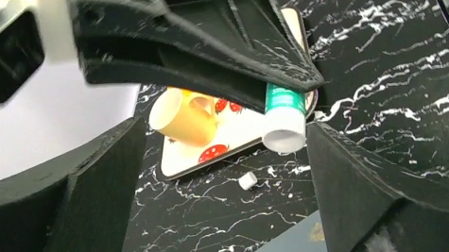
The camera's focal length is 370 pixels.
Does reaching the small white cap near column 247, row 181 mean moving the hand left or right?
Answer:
Right
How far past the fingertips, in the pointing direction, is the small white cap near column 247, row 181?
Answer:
167 millimeters
